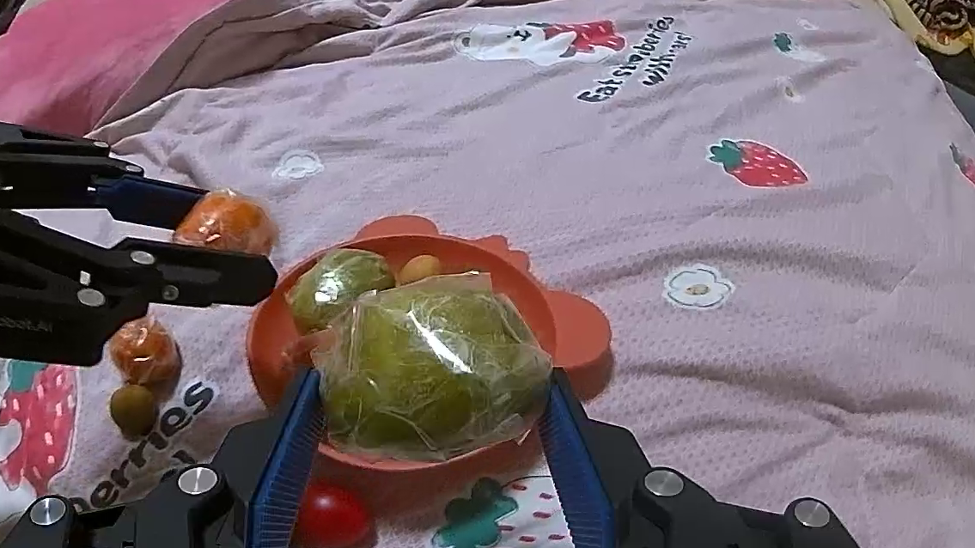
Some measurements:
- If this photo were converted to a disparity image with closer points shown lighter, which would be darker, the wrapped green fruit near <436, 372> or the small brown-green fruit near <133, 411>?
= the small brown-green fruit
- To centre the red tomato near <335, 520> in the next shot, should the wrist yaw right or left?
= left
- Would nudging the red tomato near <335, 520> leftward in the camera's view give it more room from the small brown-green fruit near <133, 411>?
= no
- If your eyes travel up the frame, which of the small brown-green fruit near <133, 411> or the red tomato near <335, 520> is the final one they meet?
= the small brown-green fruit
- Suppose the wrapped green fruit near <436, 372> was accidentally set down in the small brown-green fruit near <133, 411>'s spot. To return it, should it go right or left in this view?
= right
